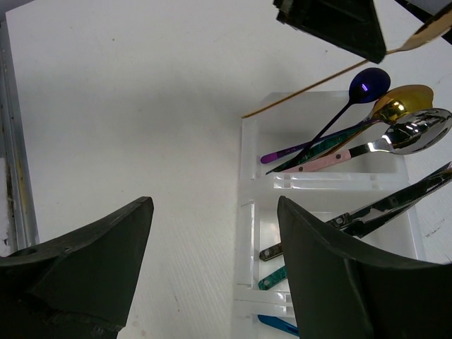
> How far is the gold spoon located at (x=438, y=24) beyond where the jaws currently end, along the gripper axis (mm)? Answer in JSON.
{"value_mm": 143}
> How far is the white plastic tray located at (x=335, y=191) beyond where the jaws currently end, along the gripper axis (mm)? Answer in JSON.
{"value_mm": 88}
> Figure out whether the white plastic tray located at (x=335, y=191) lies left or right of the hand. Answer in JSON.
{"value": "right"}
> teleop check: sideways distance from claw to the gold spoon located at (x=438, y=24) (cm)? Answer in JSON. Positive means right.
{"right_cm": 17.0}
